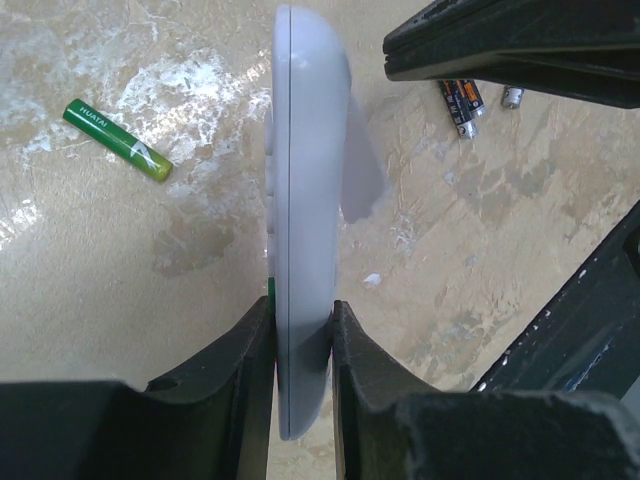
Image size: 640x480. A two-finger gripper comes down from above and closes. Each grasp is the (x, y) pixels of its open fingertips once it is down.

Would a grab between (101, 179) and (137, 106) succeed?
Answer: Yes

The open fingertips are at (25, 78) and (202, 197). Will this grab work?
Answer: Yes

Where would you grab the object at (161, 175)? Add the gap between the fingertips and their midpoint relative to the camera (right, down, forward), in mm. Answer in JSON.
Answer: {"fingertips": [[97, 174], [145, 112]], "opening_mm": 33, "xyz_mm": [-86, -42, 162]}

